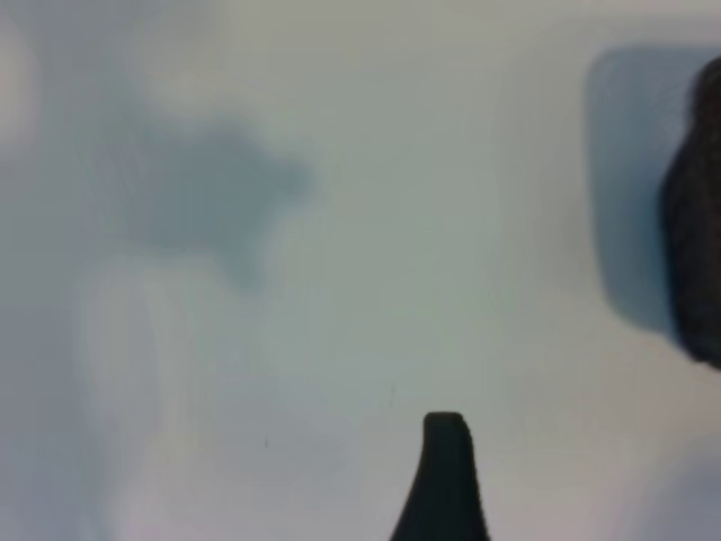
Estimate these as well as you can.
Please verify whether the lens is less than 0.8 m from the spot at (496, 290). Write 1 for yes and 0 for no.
1
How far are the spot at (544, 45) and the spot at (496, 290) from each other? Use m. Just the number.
0.160
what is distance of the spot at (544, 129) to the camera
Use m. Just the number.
0.358
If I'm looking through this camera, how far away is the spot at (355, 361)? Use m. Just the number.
0.339
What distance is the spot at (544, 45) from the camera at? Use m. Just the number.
0.372
